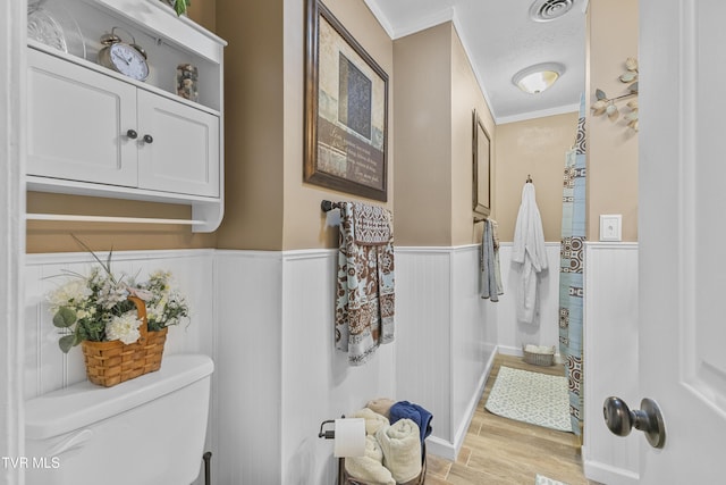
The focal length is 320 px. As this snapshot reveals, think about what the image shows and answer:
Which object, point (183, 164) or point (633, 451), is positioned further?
point (633, 451)

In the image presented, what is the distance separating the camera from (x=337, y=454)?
116cm

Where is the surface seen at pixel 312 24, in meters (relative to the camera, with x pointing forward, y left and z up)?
(1.27, 0.20, 0.86)

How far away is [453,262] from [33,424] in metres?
1.72

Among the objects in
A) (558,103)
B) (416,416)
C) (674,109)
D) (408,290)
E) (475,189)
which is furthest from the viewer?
(558,103)

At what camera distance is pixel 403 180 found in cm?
199

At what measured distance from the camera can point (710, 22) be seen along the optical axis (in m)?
0.40

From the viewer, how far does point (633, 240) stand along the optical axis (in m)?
1.58

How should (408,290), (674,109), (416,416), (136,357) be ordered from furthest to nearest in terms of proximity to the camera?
(408,290)
(416,416)
(136,357)
(674,109)

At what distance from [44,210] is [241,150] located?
60 cm

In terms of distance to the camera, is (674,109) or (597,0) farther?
(597,0)

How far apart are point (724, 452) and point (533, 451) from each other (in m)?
1.92

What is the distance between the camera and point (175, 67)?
3.76 feet

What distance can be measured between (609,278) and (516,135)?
221 centimetres

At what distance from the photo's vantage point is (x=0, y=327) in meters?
0.29

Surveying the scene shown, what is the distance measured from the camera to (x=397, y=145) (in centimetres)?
200

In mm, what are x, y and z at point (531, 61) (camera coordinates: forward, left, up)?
(2318, -1205, 1290)

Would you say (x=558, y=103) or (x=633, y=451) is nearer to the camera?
(x=633, y=451)

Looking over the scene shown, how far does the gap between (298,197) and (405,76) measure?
124cm

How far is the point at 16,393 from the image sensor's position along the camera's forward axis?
0.30 meters

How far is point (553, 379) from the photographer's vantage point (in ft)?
9.14

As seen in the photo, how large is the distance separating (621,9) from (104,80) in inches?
87.6

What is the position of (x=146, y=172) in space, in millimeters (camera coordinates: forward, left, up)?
(942, 628, 205)
